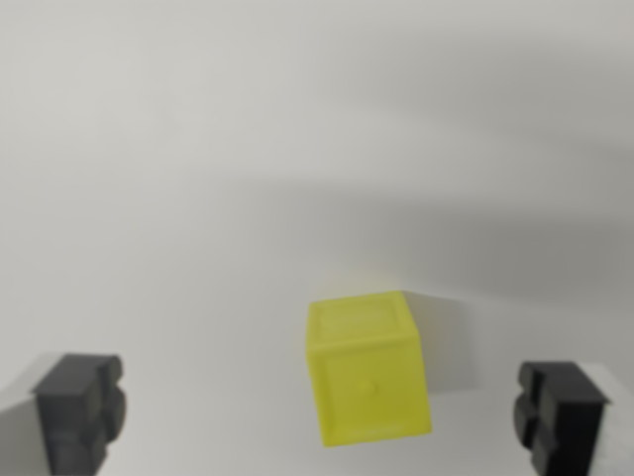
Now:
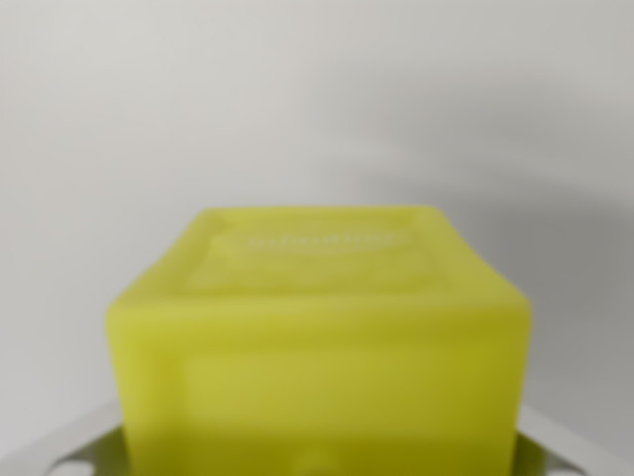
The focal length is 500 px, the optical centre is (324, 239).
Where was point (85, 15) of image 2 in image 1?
[136, 221]
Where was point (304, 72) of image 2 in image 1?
[331, 239]
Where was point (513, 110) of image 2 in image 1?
[524, 245]
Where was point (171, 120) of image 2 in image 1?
[219, 294]
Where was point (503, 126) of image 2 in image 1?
[517, 259]
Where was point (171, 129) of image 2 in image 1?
[220, 302]
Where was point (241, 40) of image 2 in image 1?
[272, 221]
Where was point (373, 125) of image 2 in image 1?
[398, 274]
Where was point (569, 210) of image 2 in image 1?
[590, 323]
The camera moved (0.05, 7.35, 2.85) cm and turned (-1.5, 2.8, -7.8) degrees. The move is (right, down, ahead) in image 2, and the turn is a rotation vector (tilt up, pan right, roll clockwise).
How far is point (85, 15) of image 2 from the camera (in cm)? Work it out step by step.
Same point in image 1: (136, 221)
Lens distortion: small
Corrected for the turn = (136, 221) rotated by (1.5, -2.8, 7.8) degrees = (112, 180)
Parallax in y = 180 - 15 = 165 px
Pixels from centre = 180 - 239 = -59 px
Depth = (focal length * move down - pixels from centre * move ahead) / parallax = (500 * 7.35 - (-59) * 2.85) / 165 = (3675 - (-168.15)) / 165 = 3843.15 / 165 = 23.3 cm
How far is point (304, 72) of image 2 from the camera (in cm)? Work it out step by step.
Same point in image 1: (331, 239)
Lens distortion: small
Corrected for the turn = (331, 239) rotated by (1.5, -2.8, 7.8) degrees = (307, 225)
Parallax in y = 225 - 72 = 153 px
Pixels from centre = 225 - 239 = -14 px
Depth = (focal length * move down - pixels from centre * move ahead) / parallax = (500 * 7.35 - (-14) * 2.85) / 153 = (3675 - (-39.9)) / 153 = 3714.9 / 153 = 24.3 cm
